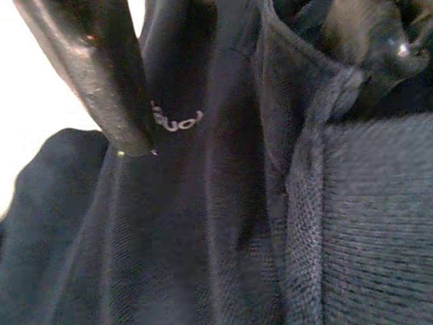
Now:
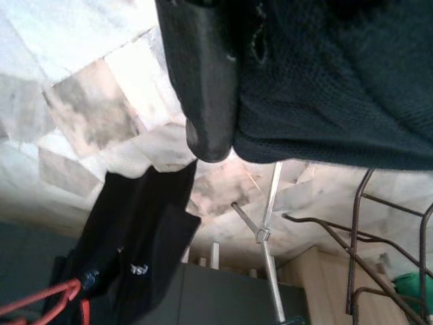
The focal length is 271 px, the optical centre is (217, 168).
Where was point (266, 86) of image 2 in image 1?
moved
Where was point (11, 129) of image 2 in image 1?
out of view
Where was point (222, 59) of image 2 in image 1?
moved
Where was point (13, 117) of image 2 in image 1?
out of view
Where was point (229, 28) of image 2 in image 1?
moved
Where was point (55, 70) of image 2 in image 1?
out of view
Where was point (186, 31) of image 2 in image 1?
on the gripper
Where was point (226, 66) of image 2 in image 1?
moved
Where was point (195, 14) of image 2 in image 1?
moved
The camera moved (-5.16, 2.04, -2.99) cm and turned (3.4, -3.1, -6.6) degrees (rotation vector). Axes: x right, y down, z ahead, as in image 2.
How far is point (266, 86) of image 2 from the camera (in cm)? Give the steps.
Same point in image 1: it moved, so can't triangulate
Depth by eye ≈ 7.3 cm
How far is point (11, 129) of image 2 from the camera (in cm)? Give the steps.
Same point in image 1: out of view, so can't triangulate
Depth by eye ≈ 102.7 cm
